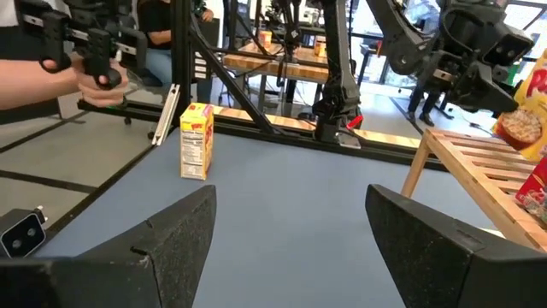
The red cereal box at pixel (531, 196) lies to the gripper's right.
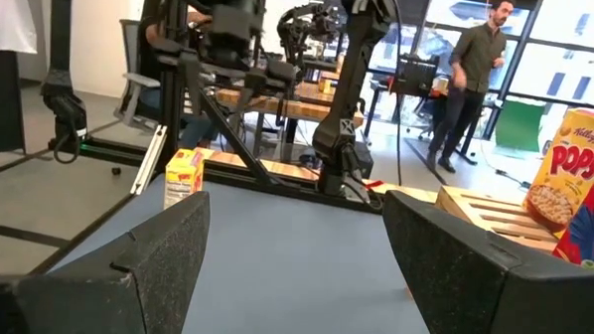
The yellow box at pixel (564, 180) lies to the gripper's right.
